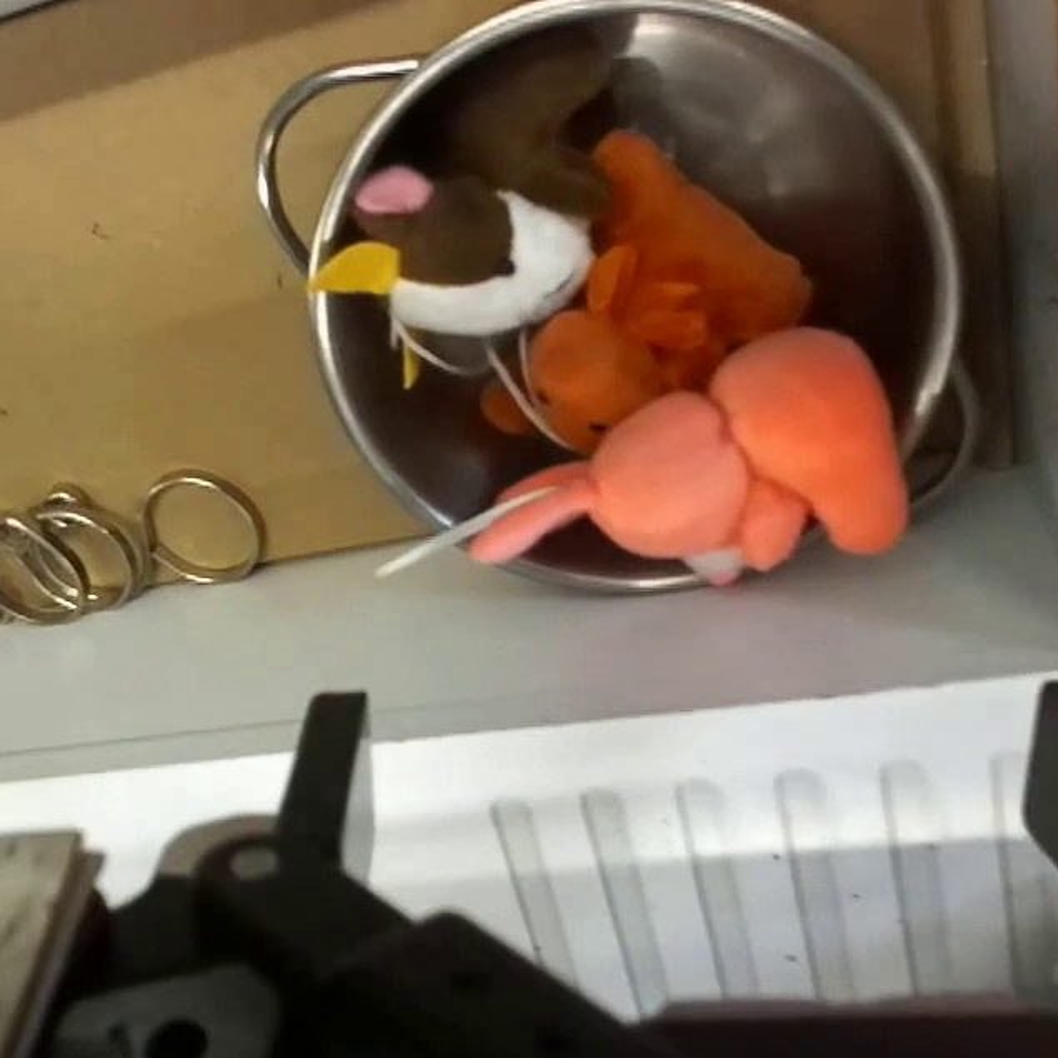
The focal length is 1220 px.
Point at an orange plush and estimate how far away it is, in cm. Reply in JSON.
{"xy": [695, 289], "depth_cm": 24.0}
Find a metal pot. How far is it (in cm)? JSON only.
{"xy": [783, 130], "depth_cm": 23.3}
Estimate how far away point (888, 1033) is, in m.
0.09
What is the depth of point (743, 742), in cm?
22.2
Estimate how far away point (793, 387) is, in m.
0.23
